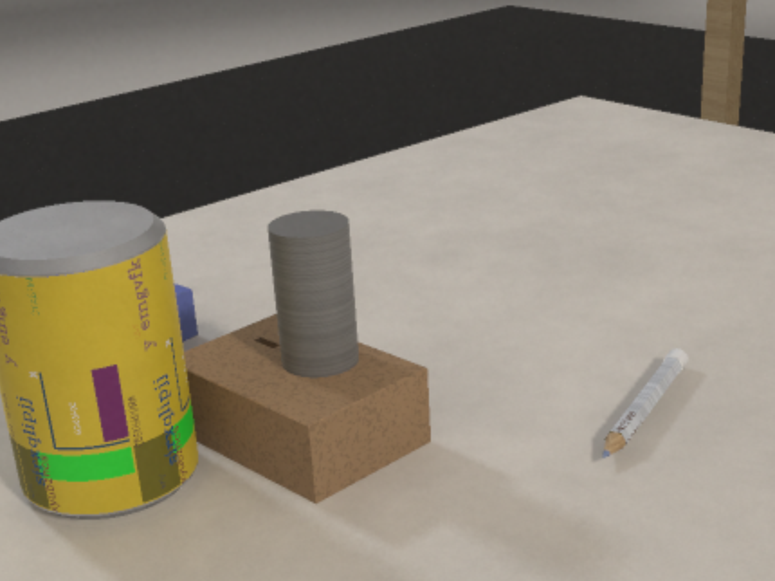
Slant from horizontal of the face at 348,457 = 90 degrees
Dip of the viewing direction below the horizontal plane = 22 degrees
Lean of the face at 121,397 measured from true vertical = 0 degrees
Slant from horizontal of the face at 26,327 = 90 degrees
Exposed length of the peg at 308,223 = 0.061 metres
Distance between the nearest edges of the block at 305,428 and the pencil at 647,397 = 0.072 metres
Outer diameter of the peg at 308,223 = 0.033 metres
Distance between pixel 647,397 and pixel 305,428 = 0.155 metres
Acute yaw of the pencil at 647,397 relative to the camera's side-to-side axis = 62 degrees
